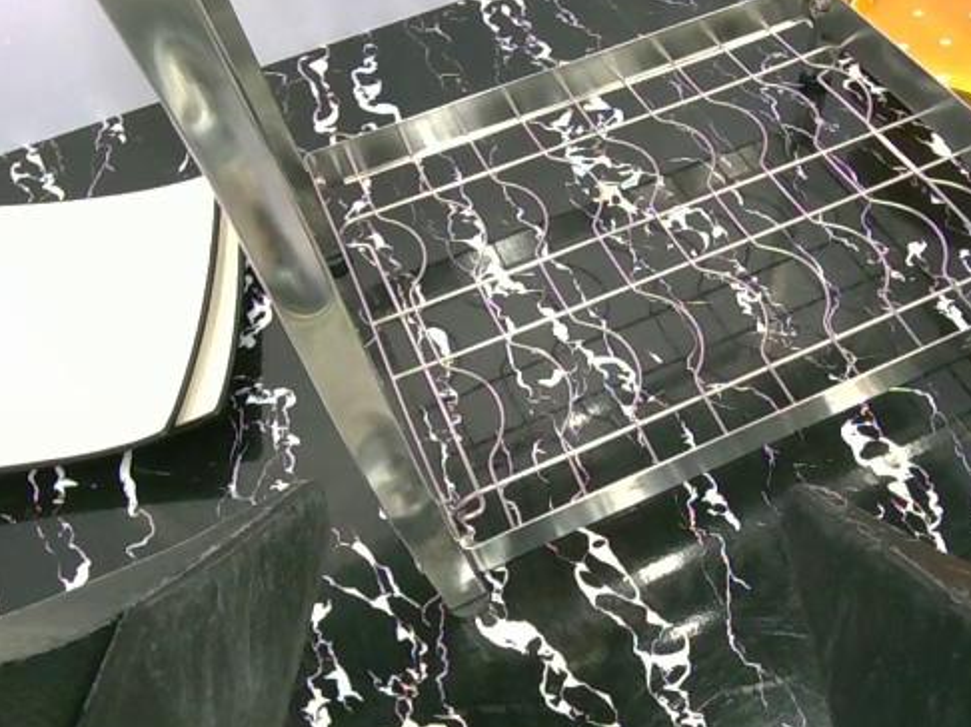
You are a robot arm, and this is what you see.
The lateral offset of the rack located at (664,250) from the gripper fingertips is 2.4 inches to the right.
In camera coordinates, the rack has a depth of 20.1 inches.
